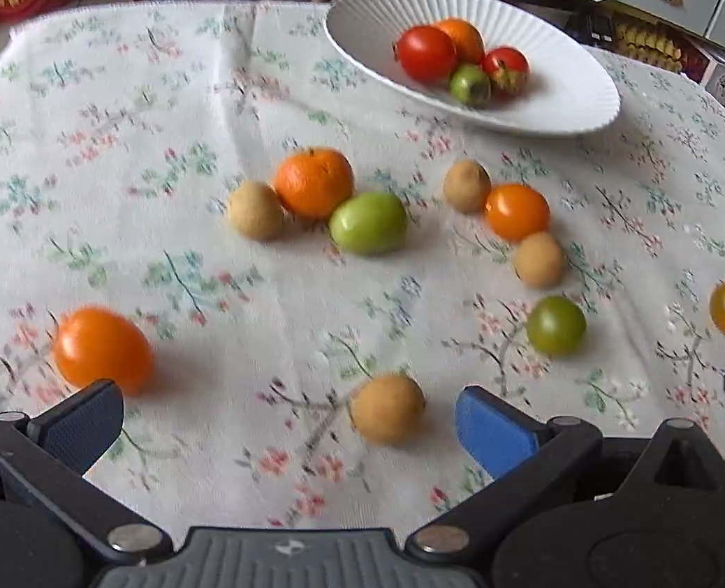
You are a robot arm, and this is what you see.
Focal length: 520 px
farther of the mandarin @ (312, 180) and the tan round fruit @ (386, 406) ... the mandarin
the white ribbed plate @ (549, 97) depth estimate ... 0.339 m
est. distance the orange tomato @ (517, 210) to the white ribbed plate @ (549, 97) ... 0.144 m
Euclidean distance the tan round fruit @ (386, 406) to the spot at (384, 12) ... 0.311 m
the orange tomato @ (517, 210) distance from viewpoint ... 0.251 m
Euclidean the spot at (614, 243)–the mandarin @ (312, 180) ... 0.183 m
